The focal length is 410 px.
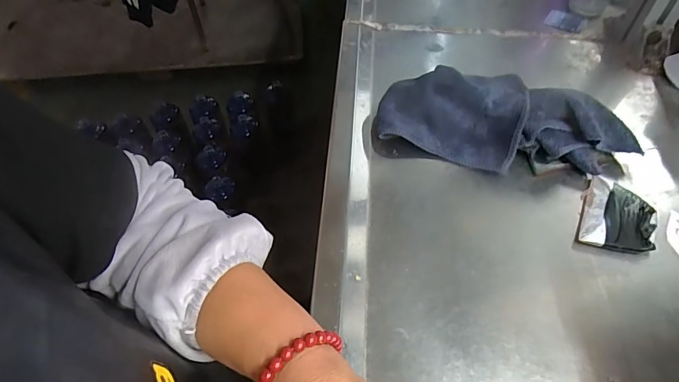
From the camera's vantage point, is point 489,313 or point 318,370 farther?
point 489,313

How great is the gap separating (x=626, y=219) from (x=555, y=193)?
0.062 meters

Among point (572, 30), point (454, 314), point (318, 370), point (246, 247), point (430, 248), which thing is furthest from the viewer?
point (572, 30)

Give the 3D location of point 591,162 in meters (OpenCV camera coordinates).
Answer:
(0.251, -0.028, 0.410)

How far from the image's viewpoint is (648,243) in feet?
1.193

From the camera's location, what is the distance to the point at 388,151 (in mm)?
439

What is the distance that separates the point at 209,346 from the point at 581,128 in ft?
1.237

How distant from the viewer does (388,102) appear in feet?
1.501

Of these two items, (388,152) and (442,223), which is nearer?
(442,223)

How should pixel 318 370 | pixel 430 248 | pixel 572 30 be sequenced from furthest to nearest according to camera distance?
pixel 572 30
pixel 430 248
pixel 318 370

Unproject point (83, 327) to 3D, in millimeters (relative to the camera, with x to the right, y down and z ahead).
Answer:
(-114, 61, 183)

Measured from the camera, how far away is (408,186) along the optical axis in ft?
1.358

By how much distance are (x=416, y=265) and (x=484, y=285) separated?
59 millimetres

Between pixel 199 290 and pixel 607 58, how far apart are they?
0.593 meters

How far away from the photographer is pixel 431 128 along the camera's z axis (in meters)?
0.440

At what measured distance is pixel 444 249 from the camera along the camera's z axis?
1.204 feet

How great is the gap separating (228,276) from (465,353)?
18.4 centimetres

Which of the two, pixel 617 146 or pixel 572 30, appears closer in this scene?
pixel 617 146

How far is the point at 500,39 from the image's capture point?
1.914 feet

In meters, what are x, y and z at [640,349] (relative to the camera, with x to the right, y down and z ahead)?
(0.231, 0.121, 0.316)

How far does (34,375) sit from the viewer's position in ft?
0.502

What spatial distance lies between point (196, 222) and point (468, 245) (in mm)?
233

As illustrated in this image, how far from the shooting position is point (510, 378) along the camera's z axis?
29.8 cm
